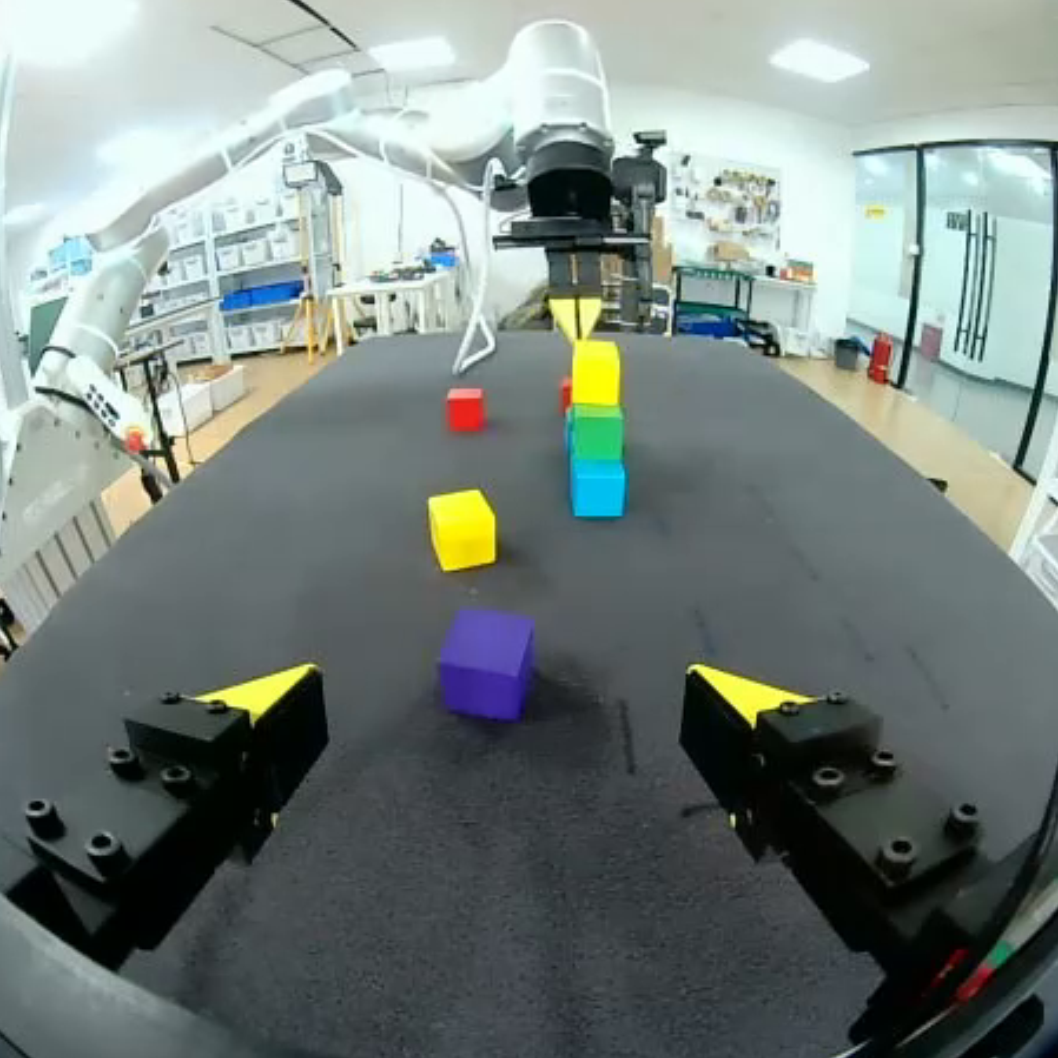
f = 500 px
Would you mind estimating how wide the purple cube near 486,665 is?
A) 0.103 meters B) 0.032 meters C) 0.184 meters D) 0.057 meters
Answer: B)
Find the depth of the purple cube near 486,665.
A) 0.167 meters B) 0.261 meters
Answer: A)
